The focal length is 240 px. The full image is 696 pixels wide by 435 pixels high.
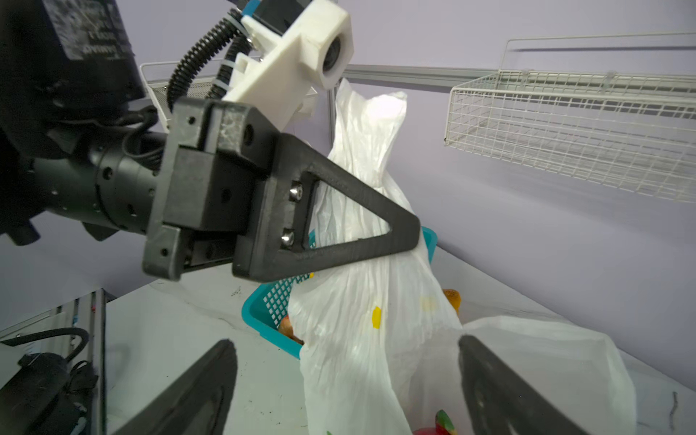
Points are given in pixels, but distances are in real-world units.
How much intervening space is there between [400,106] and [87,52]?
0.464 ft

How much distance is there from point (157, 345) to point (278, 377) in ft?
0.841

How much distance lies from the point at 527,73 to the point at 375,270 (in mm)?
455

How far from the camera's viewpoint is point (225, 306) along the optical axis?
0.540 m

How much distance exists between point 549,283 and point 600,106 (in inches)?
12.58

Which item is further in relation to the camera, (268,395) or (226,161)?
(268,395)

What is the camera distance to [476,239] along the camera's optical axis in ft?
1.945

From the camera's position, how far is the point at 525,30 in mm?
389

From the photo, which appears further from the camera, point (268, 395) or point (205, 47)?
point (268, 395)

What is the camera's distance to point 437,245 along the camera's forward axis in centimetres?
69.3

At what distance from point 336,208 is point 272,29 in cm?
9.1

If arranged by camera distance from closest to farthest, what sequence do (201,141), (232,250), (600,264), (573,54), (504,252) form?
1. (201,141)
2. (232,250)
3. (573,54)
4. (600,264)
5. (504,252)

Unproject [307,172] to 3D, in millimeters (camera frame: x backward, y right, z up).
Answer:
(-116, -17, 17)

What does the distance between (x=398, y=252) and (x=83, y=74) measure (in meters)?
0.162

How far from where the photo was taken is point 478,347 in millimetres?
82

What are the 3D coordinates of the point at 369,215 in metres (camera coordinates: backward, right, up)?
(-0.125, 0.013, -0.002)

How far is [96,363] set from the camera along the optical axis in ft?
1.472

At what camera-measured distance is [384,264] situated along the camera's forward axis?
0.408ft

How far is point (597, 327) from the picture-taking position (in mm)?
458

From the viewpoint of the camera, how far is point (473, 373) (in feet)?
0.262

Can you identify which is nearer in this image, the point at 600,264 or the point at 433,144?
the point at 600,264

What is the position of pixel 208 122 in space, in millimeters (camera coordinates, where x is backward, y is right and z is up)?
(-90, -50, 30)

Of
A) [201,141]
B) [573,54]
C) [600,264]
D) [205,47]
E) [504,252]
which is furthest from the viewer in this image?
[504,252]
